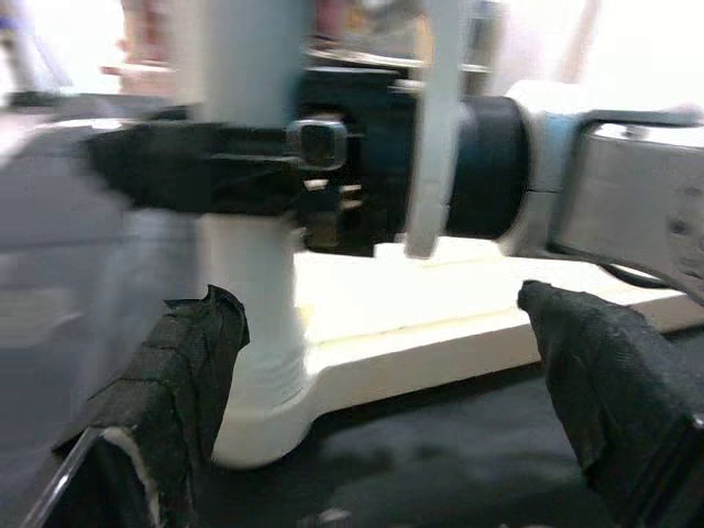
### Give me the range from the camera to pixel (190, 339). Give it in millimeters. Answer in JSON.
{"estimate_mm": 78}

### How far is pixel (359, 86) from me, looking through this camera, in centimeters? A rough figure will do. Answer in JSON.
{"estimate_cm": 12}

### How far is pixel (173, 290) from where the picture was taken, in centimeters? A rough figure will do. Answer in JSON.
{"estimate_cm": 28}

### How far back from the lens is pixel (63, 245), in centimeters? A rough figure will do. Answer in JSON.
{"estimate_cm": 32}

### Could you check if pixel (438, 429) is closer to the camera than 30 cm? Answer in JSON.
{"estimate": true}

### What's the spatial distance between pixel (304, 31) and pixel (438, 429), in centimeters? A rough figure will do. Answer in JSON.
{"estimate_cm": 18}

